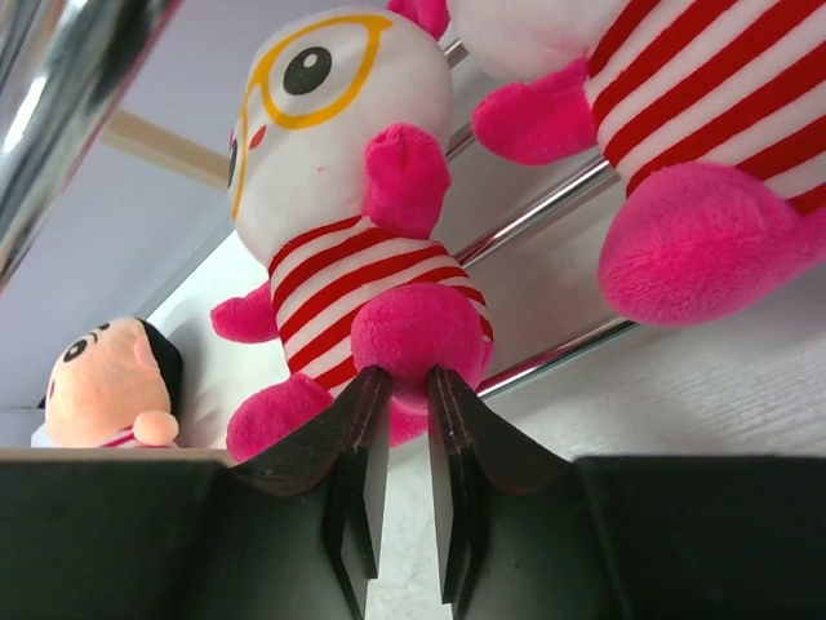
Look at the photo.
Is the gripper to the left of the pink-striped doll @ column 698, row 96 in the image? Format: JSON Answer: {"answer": true}
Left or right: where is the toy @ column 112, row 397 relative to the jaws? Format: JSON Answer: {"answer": "left"}
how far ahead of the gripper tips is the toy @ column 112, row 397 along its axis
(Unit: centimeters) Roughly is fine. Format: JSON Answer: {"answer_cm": 10}
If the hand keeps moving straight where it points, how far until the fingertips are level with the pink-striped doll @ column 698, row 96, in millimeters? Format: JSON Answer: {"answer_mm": 31}
